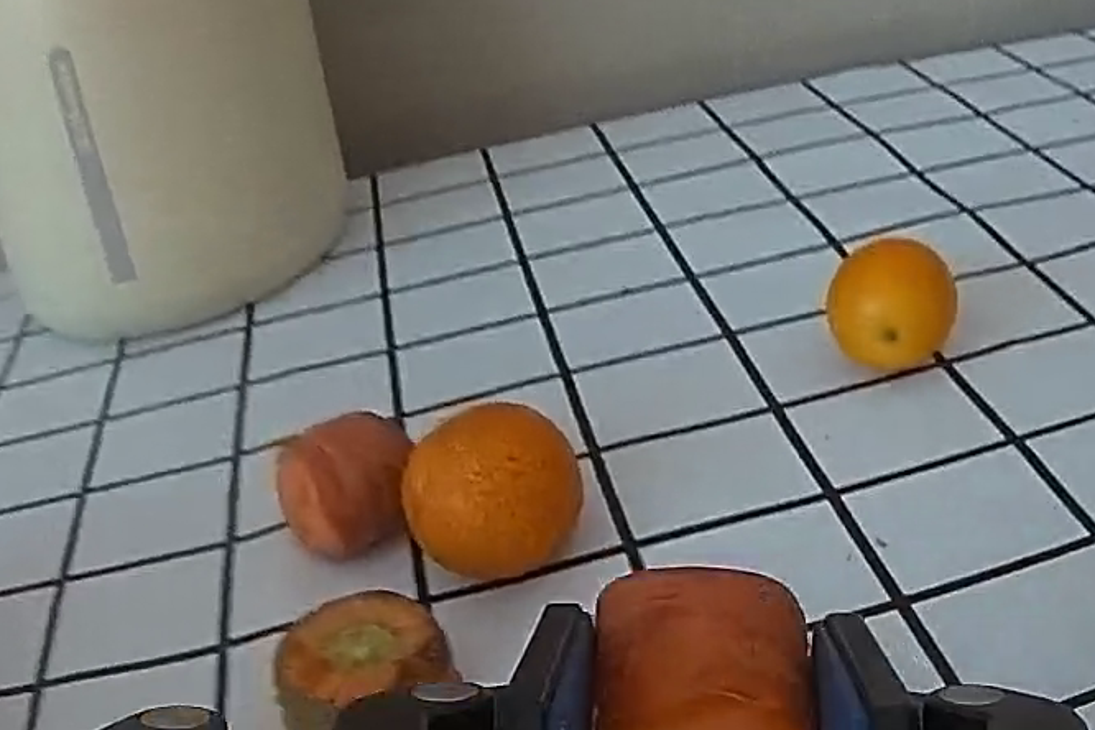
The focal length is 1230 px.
<question>The small orange seen at (492,482) — how wide is it in reality?</question>
<answer>around 1.5 inches</answer>
<question>What distance is the small orange seen at (492,482) from the camera at?</question>
<answer>around 9.8 inches</answer>
<question>The black grid seen at (53,533) — depth?</question>
<answer>around 11.7 inches</answer>
<question>How far off is the black grid seen at (53,533) from the small orange seen at (492,482)?</question>
<answer>around 5.6 inches</answer>
